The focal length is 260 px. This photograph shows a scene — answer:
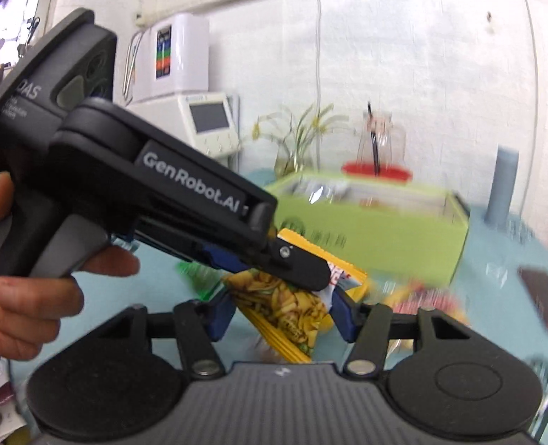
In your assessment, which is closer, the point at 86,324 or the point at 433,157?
the point at 86,324

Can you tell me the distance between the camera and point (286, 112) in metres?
0.804

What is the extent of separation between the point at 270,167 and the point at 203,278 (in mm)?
670

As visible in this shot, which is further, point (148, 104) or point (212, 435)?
point (148, 104)

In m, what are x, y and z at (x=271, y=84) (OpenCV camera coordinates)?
(-0.013, -0.457, 0.789)

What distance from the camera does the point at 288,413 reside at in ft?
0.136

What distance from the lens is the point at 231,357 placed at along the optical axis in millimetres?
223

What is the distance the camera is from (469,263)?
340 mm

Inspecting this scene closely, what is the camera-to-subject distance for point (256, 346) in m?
0.236

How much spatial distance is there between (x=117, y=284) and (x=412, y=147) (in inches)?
30.02

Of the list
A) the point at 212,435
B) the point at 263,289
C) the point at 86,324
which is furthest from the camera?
the point at 86,324

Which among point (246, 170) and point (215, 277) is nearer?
point (215, 277)

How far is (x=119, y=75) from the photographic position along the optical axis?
86.7 centimetres

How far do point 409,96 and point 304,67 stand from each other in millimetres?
333

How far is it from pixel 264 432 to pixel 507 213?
0.691 meters

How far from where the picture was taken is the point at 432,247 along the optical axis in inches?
11.07

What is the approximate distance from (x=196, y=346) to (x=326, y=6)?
89.3 cm

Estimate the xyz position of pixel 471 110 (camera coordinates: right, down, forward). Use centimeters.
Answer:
(53.5, -31.3, 52.1)

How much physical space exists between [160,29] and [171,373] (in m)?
0.979

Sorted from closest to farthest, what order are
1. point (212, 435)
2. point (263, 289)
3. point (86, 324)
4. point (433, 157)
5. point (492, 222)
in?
point (212, 435)
point (263, 289)
point (86, 324)
point (492, 222)
point (433, 157)

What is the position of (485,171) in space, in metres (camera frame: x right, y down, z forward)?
(0.596, -0.148, 0.558)

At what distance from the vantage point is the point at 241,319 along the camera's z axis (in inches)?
10.62

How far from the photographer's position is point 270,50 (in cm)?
73.9
